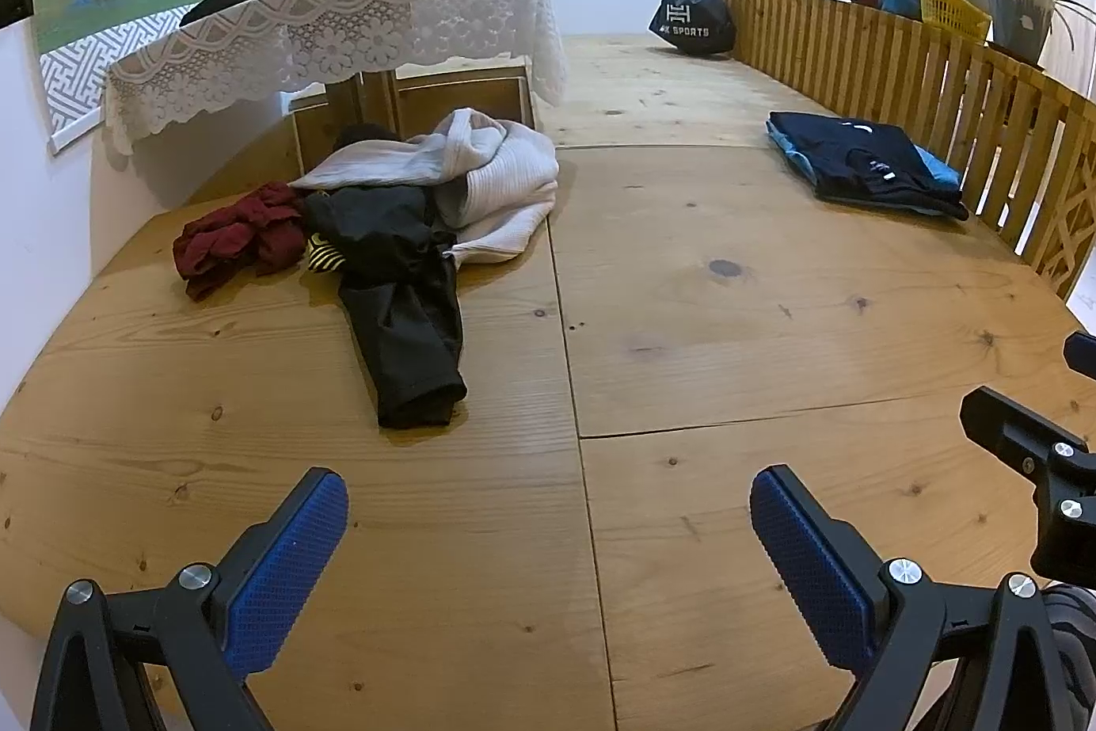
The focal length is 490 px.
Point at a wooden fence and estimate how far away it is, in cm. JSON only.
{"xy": [809, 48], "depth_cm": 96.1}
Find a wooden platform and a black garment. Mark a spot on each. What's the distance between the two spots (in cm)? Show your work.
Wooden platform: pixel (699, 323), depth: about 37.0 cm
Black garment: pixel (396, 291), depth: about 37.7 cm
Gap across the image: about 24.2 cm
Depth gap = 37.7 - 37.0 = 0.7 cm
Straight-line distance = sqrt(gap across the image^2 + depth gap^2) = sqrt(24.2^2 + 0.7^2) = 24.2 cm
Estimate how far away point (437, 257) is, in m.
0.399
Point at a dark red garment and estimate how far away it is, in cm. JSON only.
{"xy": [255, 230], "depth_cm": 44.0}
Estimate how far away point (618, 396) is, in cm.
31.9
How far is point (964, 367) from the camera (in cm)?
31.4
